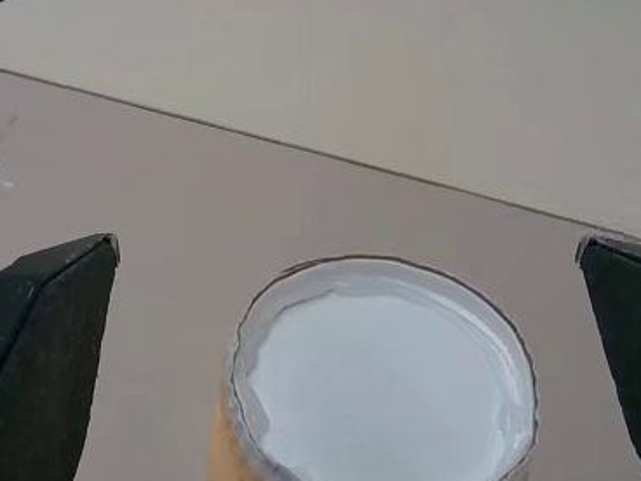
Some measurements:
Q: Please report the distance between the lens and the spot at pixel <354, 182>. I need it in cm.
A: 28.9 centimetres.
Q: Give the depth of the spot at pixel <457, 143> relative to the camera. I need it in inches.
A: 12.3 inches.
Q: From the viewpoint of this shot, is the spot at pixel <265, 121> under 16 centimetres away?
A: No.
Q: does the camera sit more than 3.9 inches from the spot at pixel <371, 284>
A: Yes.
